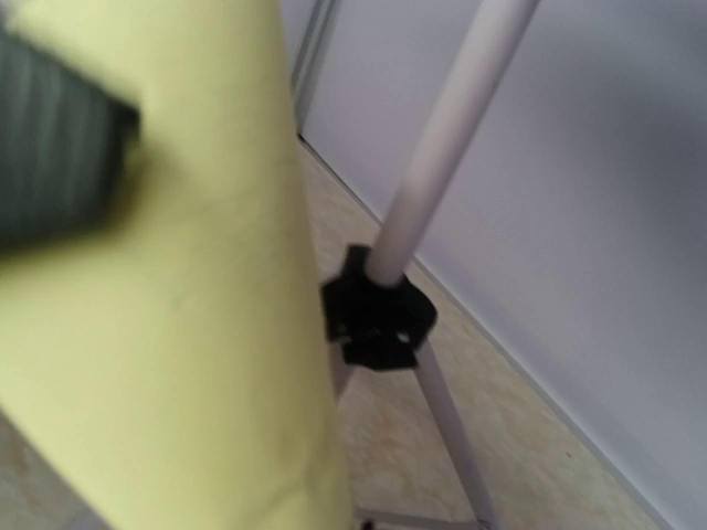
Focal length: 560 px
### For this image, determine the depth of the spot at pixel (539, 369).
65.8 centimeters

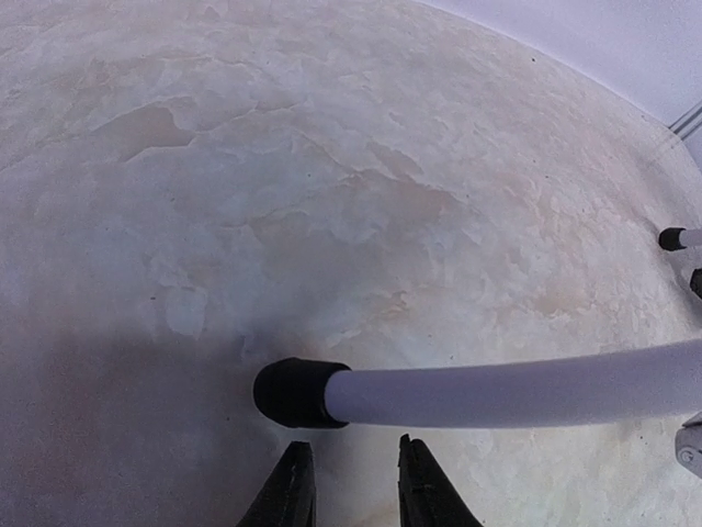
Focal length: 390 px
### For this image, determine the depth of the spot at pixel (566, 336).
16.6 centimeters

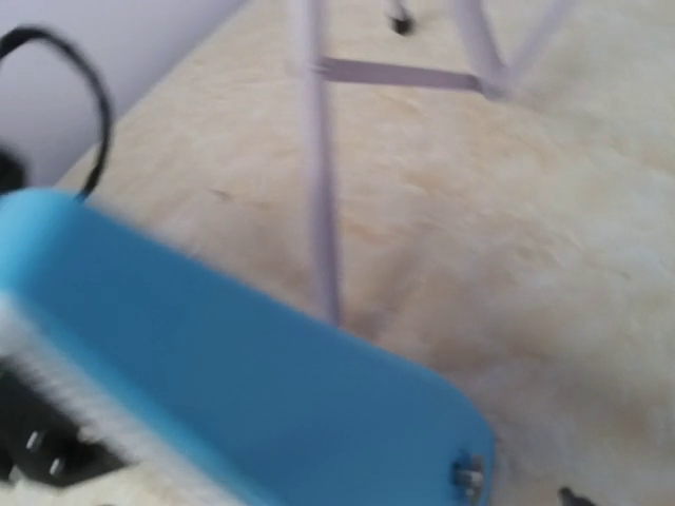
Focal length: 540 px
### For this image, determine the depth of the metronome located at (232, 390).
11.4 centimeters

